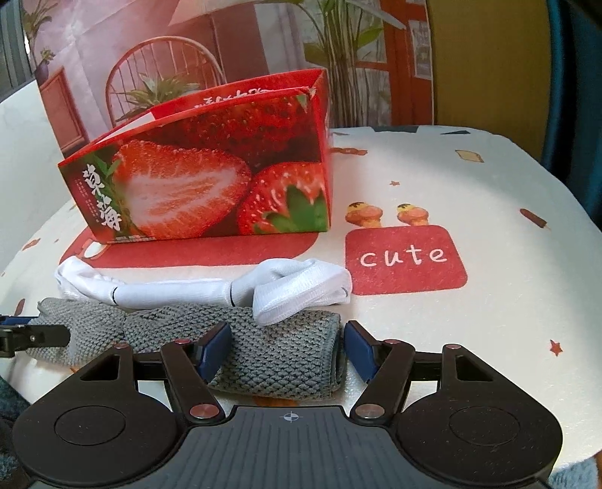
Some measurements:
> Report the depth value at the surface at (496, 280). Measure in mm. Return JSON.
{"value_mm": 172}
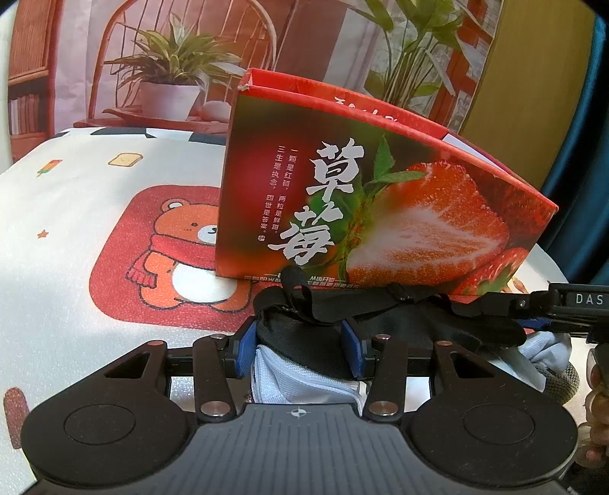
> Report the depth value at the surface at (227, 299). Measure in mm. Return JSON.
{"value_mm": 177}
